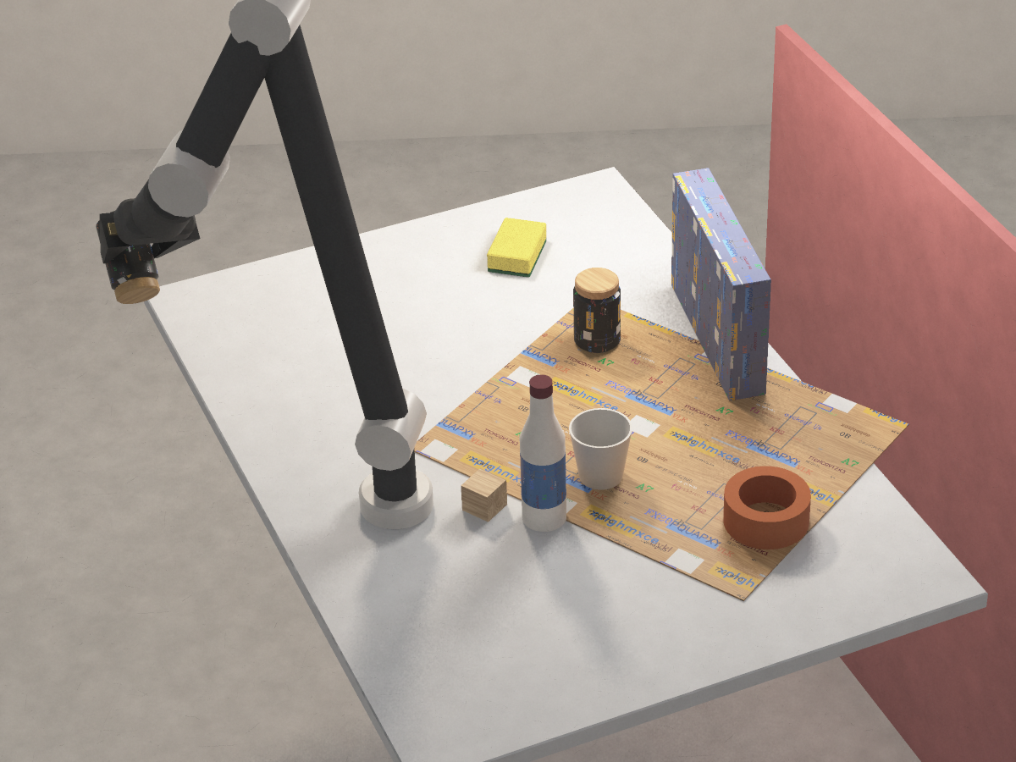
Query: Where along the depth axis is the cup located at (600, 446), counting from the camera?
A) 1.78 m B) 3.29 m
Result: B
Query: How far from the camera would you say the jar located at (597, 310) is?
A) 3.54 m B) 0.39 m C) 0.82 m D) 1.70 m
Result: A
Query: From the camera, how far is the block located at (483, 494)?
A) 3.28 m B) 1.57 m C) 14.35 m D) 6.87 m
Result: A
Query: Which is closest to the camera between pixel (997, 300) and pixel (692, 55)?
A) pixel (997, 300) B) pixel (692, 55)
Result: A
